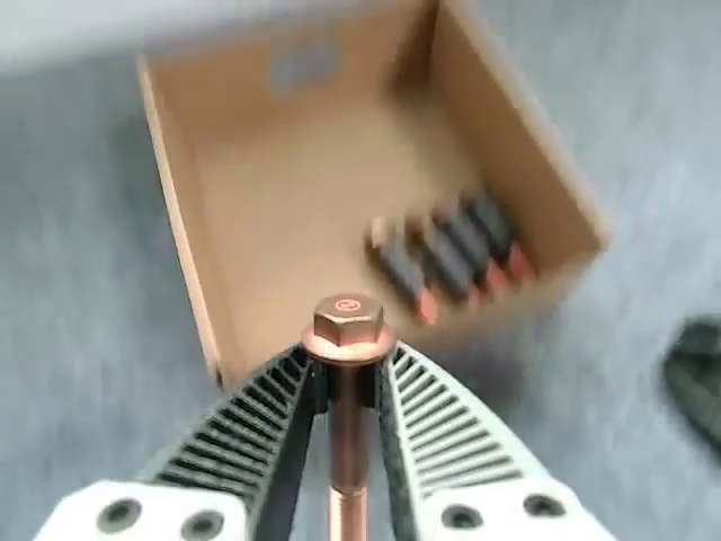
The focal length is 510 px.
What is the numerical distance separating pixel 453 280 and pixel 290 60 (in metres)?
0.17

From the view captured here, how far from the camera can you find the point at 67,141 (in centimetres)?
34.3

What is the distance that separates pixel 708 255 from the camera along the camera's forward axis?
0.942 ft

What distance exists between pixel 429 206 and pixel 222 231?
0.12 meters

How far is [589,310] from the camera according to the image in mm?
273

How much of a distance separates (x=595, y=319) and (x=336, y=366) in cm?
20.3

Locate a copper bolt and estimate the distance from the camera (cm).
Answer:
(348, 408), 12.0 cm

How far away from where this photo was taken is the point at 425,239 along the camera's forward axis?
0.28 m

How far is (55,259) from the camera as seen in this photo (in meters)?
0.30

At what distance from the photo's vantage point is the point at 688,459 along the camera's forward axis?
23.7 centimetres

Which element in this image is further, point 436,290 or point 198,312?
point 436,290

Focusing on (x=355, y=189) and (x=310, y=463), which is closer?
(x=310, y=463)

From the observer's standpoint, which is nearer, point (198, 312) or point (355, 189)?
point (198, 312)

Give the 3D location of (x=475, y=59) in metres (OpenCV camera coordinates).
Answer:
(0.065, -0.118, 0.285)

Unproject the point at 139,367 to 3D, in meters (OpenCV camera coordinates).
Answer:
(-0.115, 0.051, 0.266)

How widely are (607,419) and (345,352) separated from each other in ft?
0.62

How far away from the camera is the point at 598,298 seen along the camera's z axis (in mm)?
276

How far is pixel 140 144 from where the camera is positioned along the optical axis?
34.0cm

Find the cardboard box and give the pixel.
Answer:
(180, 238)
